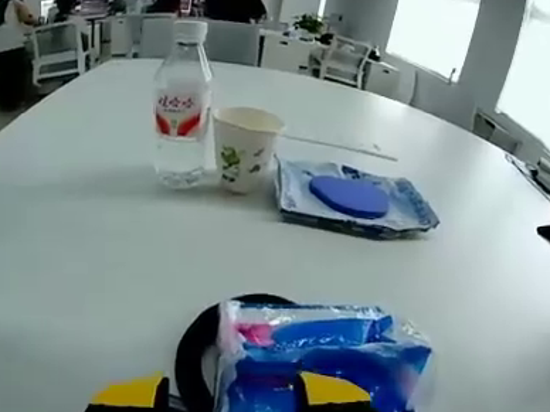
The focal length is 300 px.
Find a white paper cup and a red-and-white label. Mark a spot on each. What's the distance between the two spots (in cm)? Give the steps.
White paper cup: pixel (245, 132), depth ≈ 26.6 cm
Red-and-white label: pixel (183, 113), depth ≈ 25.4 cm
Offset in the image plane ≈ 5.9 cm
Depth offset = 26.6 − 25.4 = 1.2 cm
Distance = √(offset in the image plane² + depth offset²) = √(5.9² + 1.2²) = 6.0 cm
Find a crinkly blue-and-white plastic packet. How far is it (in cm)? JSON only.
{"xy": [359, 344], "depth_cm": 16.3}
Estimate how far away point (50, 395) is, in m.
0.151
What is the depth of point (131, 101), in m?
0.511
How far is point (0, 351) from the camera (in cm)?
16.1
